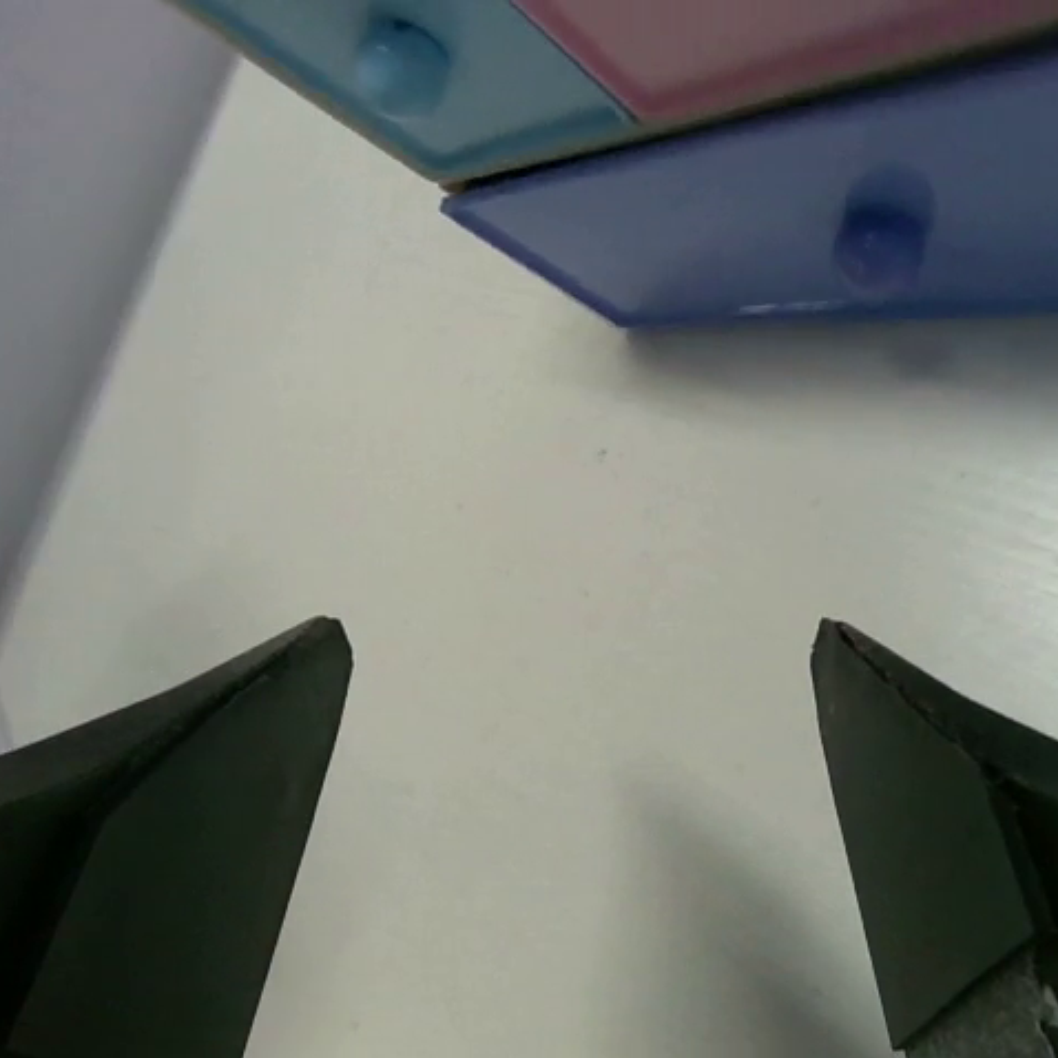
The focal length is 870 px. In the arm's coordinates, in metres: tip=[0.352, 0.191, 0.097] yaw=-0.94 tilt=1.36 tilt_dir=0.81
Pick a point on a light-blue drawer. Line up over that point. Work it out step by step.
Light-blue drawer: pixel (450, 83)
Going straight down, the gripper lands at: (810, 721)
Offset right in the picture ≈ -0.014 m
Offset up in the picture ≈ 0.119 m
Picture right, in the arm's axes = (cos(yaw), sin(yaw)) = (cos(-0.94), sin(-0.94)) = (0.590, -0.808)
Picture up, in the arm's axes = (-sin(yaw), cos(yaw)) = (0.808, 0.590)
Move = offset right * picture right + offset up * picture up = -0.014 * (0.590, -0.808) + 0.119 * (0.808, 0.590) = (0.088, 0.082) m
Goal = tip + move = (0.352, 0.191) + (0.088, 0.082) = (0.440, 0.273) m
Length of the move = sqrt(0.088^2 + 0.082^2) = 0.120 m
Already lined up (within 0.02 m)? 0.120 >= 0.02, so no
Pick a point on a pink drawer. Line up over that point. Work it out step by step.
Pink drawer: pixel (676, 60)
Going straight down, the gripper lands at: (810, 721)
Offset right in the picture ≈ 0.035 m (as if seen from straight overhead; perspective puts the point's pixel left of the landing spot)
Offset up in the picture ≈ 0.099 m
Picture right, in the arm's axes = (cos(yaw), sin(yaw)) = (cos(-0.94), sin(-0.94)) = (0.590, -0.808)
Picture up, in the arm's axes = (-sin(yaw), cos(yaw)) = (0.808, 0.590)
Move = offset right * picture right + offset up * picture up = 0.035 * (0.590, -0.808) + 0.099 * (0.808, 0.590) = (0.101, 0.030) m
Goal = tip + move = (0.352, 0.191) + (0.101, 0.030) = (0.453, 0.221) m
Length of the move = sqrt(0.101^2 + 0.030^2) = 0.105 m
Already lined up (within 0.02 m)? 0.105 >= 0.02, so no
